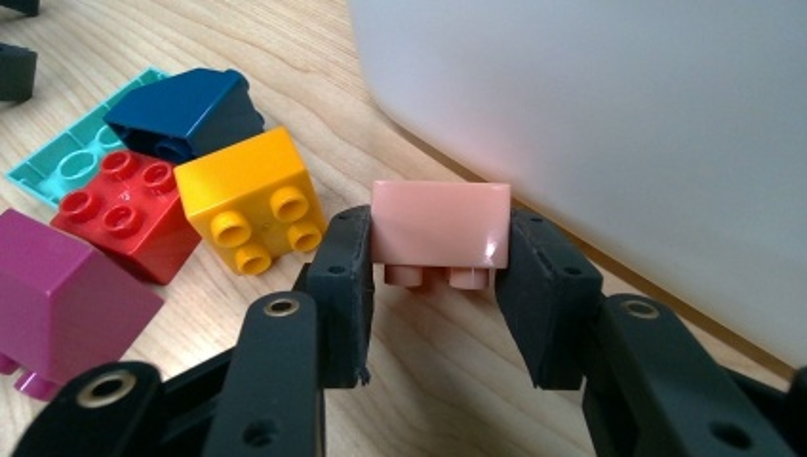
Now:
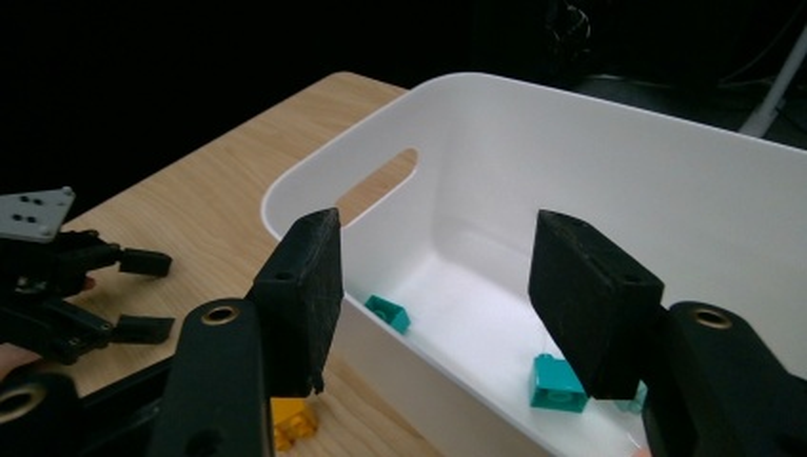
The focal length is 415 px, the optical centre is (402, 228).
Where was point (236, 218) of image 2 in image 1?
out of view
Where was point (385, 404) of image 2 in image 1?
hidden
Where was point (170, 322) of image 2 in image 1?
[21, 56]
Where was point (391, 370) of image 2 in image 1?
out of view
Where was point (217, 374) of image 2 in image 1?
on the gripper
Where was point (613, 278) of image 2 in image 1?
on the gripper
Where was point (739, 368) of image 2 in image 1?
on the gripper
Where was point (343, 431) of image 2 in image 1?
hidden
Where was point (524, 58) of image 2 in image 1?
out of view
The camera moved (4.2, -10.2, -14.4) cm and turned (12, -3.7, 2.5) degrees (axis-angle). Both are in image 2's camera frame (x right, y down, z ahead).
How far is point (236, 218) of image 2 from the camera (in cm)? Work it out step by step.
Match in image 1: out of view, so can't triangulate
Depth by eye ≈ 44.2 cm
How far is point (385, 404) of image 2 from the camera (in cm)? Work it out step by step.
Match in image 1: hidden, so can't triangulate
Depth by eye ≈ 27.9 cm
